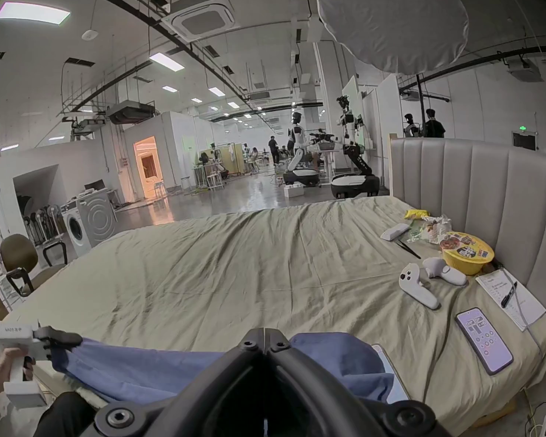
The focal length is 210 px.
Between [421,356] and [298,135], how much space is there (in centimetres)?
420.4

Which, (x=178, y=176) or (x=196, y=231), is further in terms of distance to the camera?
(x=178, y=176)

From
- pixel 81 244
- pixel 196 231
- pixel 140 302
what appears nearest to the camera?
pixel 140 302

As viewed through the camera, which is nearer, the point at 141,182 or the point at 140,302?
the point at 140,302

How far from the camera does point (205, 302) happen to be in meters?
0.48

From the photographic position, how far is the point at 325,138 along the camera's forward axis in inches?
110.85

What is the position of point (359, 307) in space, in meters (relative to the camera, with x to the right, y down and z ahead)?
(0.190, 0.188, 0.404)

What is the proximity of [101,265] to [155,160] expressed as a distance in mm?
7450

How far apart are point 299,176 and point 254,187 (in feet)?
5.21

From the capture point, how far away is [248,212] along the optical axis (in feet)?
3.95

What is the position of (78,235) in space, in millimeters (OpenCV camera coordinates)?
(-2620, 142, 2027)

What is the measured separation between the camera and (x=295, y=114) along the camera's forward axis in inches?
156.44

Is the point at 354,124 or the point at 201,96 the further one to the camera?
the point at 201,96

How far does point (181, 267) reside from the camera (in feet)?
2.19

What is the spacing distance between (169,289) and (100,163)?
8.59 metres

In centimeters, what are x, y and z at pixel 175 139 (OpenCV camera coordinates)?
(-336.4, -284.0, 657.4)

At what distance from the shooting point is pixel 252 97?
23.964 ft

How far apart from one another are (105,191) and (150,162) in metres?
5.35

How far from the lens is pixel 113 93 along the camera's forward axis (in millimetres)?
5343

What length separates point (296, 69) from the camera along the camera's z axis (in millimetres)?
6515

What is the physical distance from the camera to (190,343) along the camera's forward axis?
1.161 ft

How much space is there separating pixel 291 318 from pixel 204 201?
4.62 m

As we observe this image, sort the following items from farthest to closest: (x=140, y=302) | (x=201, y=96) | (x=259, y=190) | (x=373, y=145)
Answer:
(x=201, y=96) → (x=259, y=190) → (x=373, y=145) → (x=140, y=302)
